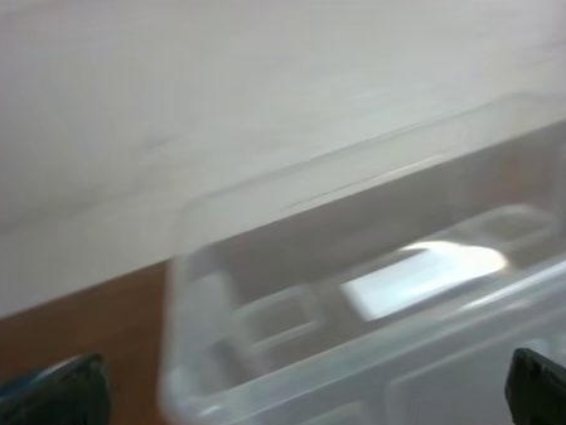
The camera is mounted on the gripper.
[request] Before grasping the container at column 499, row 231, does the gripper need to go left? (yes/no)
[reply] No.
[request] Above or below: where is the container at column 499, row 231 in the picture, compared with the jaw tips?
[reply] Above.
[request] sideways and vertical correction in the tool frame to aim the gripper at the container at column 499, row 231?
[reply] Right 21.2 cm / down 13.3 cm.
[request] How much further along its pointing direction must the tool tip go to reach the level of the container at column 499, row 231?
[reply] 34.1 cm.
